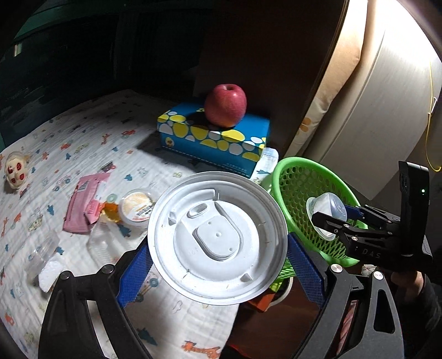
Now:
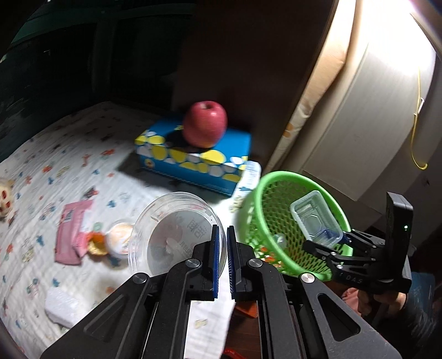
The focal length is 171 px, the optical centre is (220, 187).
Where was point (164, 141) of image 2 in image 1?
[185, 120]
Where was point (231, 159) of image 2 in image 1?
[251, 138]
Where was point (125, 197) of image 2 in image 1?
[143, 172]
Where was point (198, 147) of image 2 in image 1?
[219, 126]
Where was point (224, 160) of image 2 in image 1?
[244, 138]
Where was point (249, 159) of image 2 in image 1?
[267, 145]
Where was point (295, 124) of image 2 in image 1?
[313, 118]
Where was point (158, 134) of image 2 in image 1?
[180, 114]
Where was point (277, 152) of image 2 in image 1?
[294, 146]
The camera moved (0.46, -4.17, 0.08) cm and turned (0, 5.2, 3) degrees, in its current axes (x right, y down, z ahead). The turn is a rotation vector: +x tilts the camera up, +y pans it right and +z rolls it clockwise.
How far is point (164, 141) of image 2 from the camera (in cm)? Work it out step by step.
Match in image 1: (185, 120)
Lens distortion: too large to triangulate
Estimated depth ≈ 31.1 cm
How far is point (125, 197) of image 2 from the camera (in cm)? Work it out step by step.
Match in image 1: (143, 172)
Lens distortion: too large to triangulate
Estimated depth ≈ 30.3 cm
